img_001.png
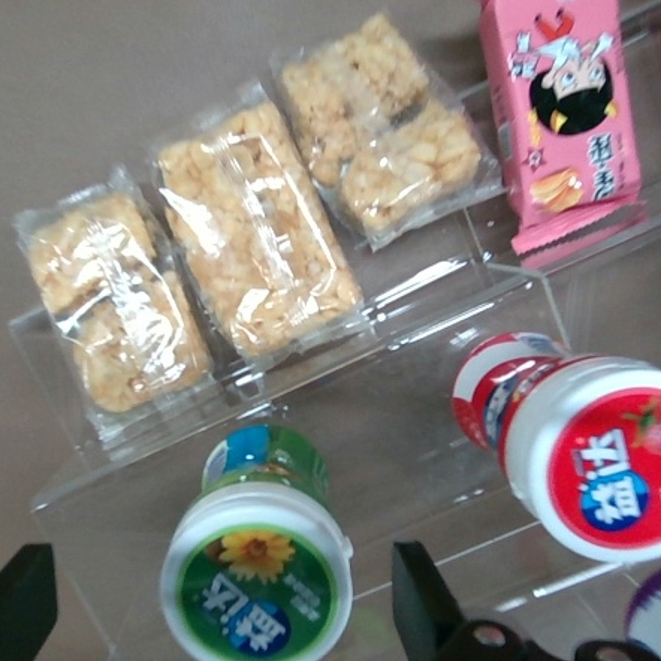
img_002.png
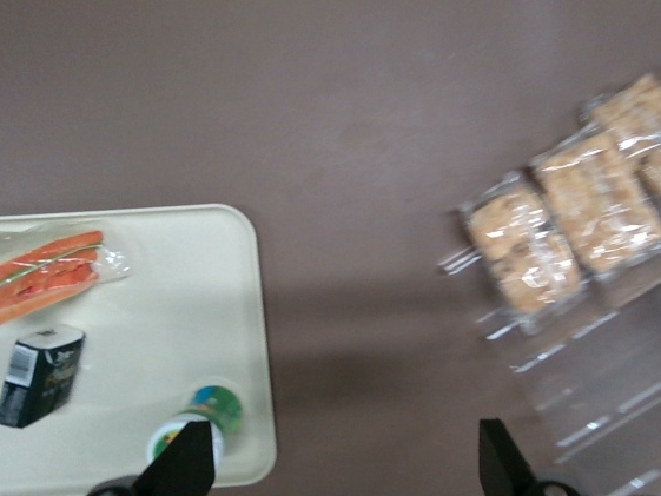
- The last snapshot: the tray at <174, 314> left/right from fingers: left 18 cm
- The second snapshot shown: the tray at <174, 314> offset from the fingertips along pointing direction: 26 cm
